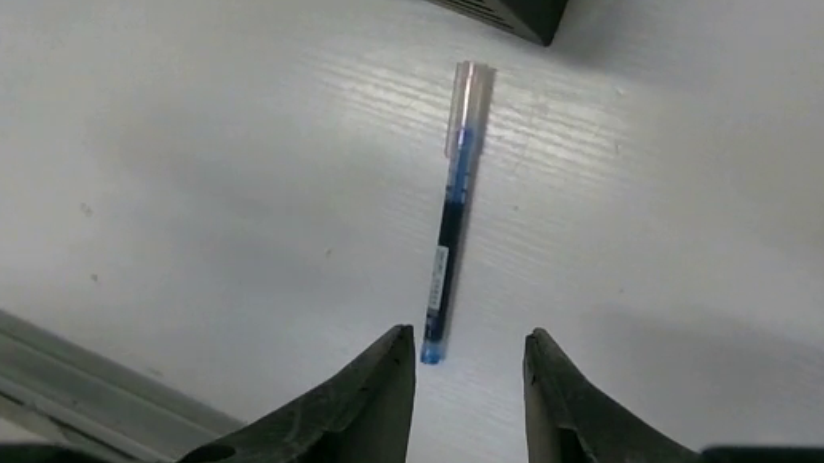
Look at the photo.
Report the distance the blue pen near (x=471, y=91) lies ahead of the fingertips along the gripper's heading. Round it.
6 in.
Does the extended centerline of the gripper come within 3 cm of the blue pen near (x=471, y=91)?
Nope.
